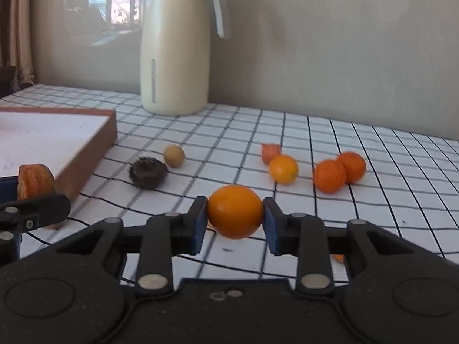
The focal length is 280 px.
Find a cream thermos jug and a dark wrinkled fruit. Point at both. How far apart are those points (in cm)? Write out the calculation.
Cream thermos jug: pixel (177, 37), depth ≈ 45.1 cm
Dark wrinkled fruit: pixel (148, 173), depth ≈ 29.2 cm
Difference in the image plane ≈ 21.2 cm
Depth difference = 45.1 - 29.2 = 15.9 cm
Straight-line distance = sqrt(difference in the image plane^2 + depth difference^2) = sqrt(21.2^2 + 15.9^2) = 26.5 cm
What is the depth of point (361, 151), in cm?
42.7
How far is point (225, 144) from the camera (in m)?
0.418
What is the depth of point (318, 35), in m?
0.526
